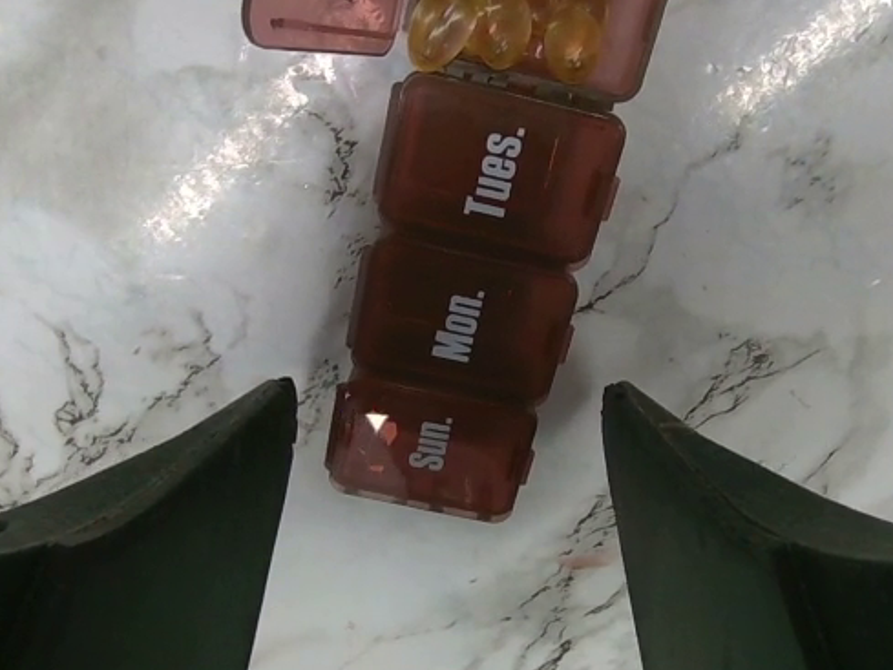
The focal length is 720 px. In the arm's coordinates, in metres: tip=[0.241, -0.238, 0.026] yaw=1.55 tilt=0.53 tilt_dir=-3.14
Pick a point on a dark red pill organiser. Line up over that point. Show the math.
Dark red pill organiser: pixel (497, 170)
Spot straight below the gripper: (449, 398)
Gap right in the picture: about 0.010 m
Gap up in the picture: about 0.049 m
Picture right, in the arm's axes = (cos(yaw), sin(yaw)) = (cos(1.55), sin(1.55)) = (0.021, 1.000)
Picture up, in the arm's axes = (-sin(yaw), cos(yaw)) = (-1.000, 0.021)
Move = gap right * picture right + gap up * picture up = 0.010 * (0.021, 1.000) + 0.049 * (-1.000, 0.021) = (-0.049, 0.011) m
Goal = tip + move = (0.241, -0.238) + (-0.049, 0.011) = (0.192, -0.227) m
Length of the move = sqrt((-0.049)^2 + 0.011^2) = 0.050 m
Lined up before the move (within 0.02 m)? 0.050 >= 0.02, so no
